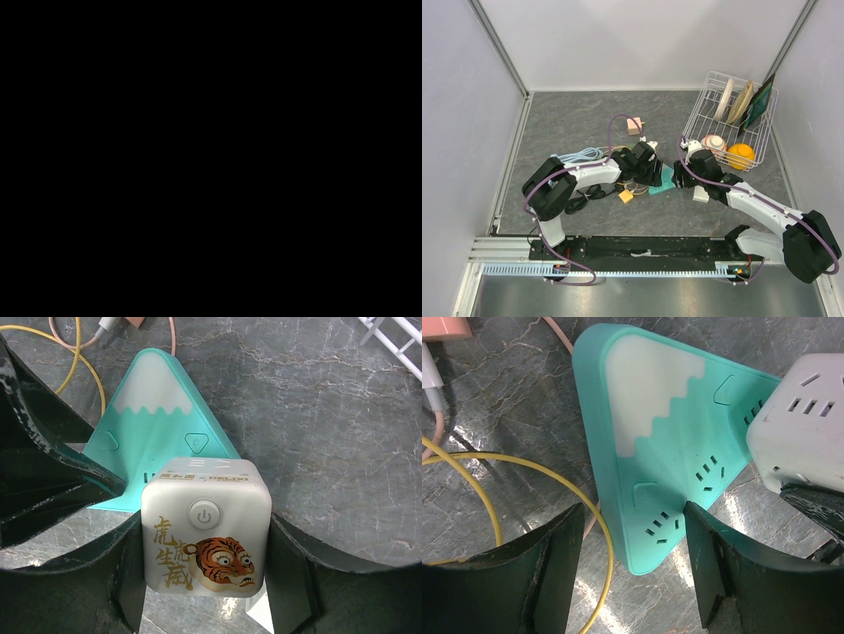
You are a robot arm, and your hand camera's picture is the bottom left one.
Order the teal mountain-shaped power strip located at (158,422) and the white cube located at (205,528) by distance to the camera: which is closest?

The white cube.

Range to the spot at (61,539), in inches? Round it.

Approximately 9 inches.

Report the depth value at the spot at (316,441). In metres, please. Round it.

Roughly 0.20 metres.

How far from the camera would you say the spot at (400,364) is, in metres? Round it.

Estimated at 0.19 metres.

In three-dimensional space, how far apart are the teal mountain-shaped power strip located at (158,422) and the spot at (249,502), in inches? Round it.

The distance is about 4 inches.

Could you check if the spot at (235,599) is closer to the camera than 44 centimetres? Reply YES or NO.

YES

